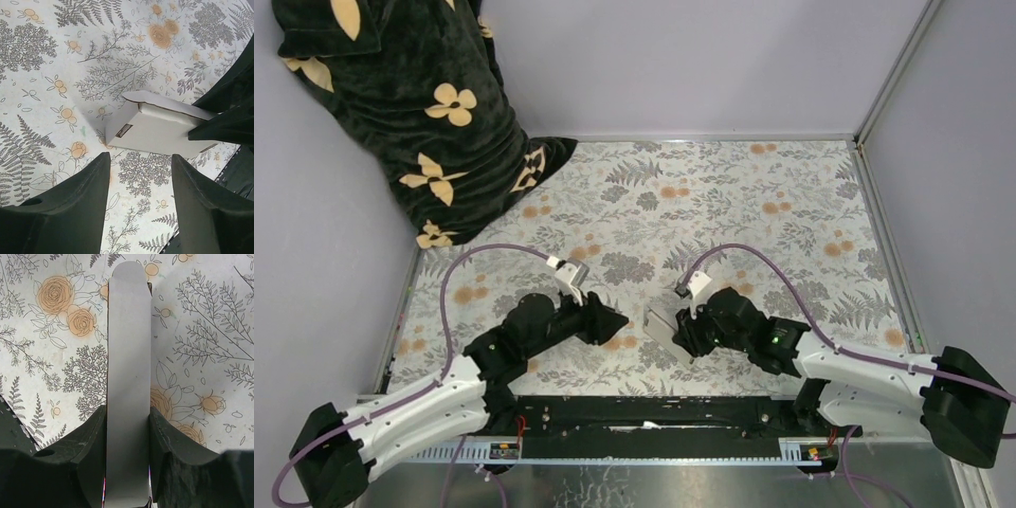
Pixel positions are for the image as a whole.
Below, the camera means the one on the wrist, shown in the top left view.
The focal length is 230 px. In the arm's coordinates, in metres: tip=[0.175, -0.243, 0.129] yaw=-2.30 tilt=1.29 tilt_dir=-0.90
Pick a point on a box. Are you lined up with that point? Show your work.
Box: pixel (153, 124)
Going straight down, the gripper lands at: (86, 182)
Error right in the picture: about 0.045 m
Error up in the picture: about 0.053 m
Picture right, in the arm's axes = (cos(yaw), sin(yaw)) = (cos(-2.30), sin(-2.30)) = (-0.666, -0.746)
Picture up, in the arm's axes = (-sin(yaw), cos(yaw)) = (0.746, -0.666)
Move = error right * picture right + error up * picture up = 0.045 * (-0.666, -0.746) + 0.053 * (0.746, -0.666) = (0.010, -0.069) m
Target = tip + move = (0.175, -0.243) + (0.010, -0.069) = (0.185, -0.312) m
Distance to move = sqrt(0.010^2 + (-0.069)^2) = 0.070 m
Lined up (within 0.02 m)? 0.070 >= 0.02, so no
